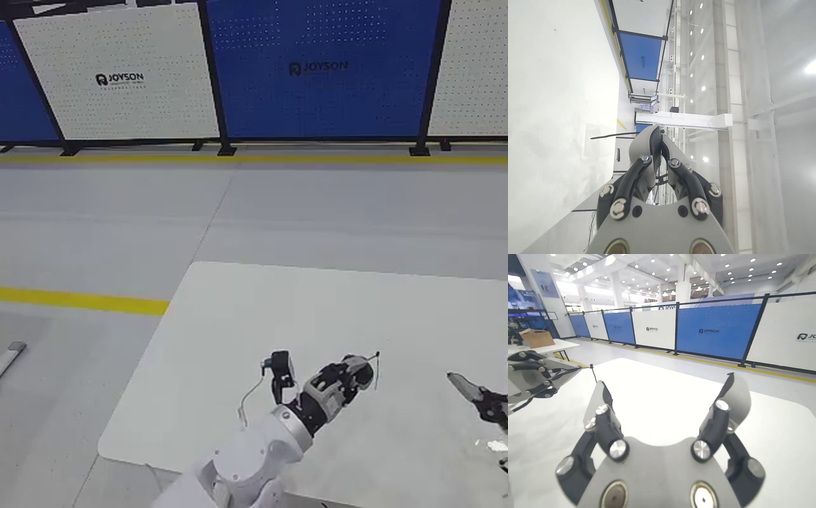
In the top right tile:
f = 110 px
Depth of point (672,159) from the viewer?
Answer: 87 millimetres.
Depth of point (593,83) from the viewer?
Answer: 328 millimetres.
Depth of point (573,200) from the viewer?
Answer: 272 millimetres.
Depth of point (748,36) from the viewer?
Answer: 3512 millimetres.
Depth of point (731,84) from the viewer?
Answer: 3557 millimetres.
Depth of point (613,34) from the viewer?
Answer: 1595 millimetres.
